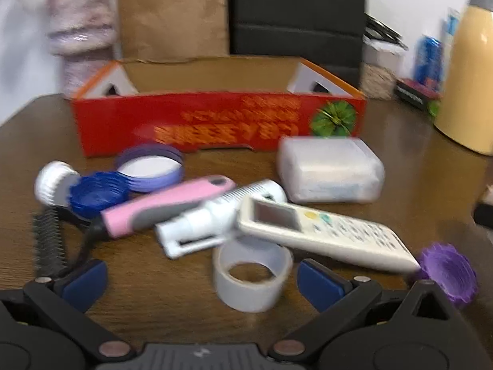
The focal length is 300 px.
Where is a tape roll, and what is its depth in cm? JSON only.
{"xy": [247, 297], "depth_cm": 15.9}
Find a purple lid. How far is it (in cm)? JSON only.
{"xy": [443, 265], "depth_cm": 15.7}
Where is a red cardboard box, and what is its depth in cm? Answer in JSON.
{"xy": [194, 104], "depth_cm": 29.4}
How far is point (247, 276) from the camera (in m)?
0.189
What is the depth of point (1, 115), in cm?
63.5
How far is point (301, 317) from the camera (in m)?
0.162
